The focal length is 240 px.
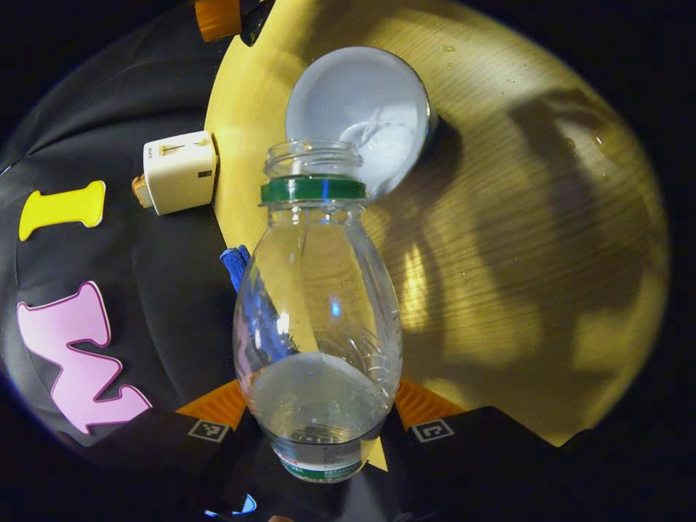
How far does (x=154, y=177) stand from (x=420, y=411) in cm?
54.0

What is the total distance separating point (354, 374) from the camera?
7.1 centimetres

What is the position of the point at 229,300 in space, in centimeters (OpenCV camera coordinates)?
(-25.9, 10.0, 46.0)

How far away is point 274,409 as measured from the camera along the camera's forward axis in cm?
6.8

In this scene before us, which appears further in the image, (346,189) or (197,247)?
(197,247)

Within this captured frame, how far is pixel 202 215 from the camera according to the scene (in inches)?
19.74

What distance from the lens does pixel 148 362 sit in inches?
11.10

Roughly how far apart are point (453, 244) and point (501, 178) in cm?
5.2

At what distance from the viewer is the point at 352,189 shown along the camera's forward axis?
0.076m

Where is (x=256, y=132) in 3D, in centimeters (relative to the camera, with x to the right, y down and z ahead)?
(-10.8, -18.4, 23.4)

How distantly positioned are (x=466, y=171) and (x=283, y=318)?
116 mm

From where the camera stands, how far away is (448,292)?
5.46 inches

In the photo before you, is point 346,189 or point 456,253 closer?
point 346,189

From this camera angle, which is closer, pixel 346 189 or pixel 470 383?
pixel 346 189

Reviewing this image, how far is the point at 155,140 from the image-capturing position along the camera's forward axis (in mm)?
328

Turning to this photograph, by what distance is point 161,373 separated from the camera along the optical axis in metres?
0.289

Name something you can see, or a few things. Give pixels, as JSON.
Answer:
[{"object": "teacup", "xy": [362, 118]}, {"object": "water bottle", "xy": [315, 304]}, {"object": "tabletop", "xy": [526, 239]}]

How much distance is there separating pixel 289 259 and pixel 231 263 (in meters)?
0.369
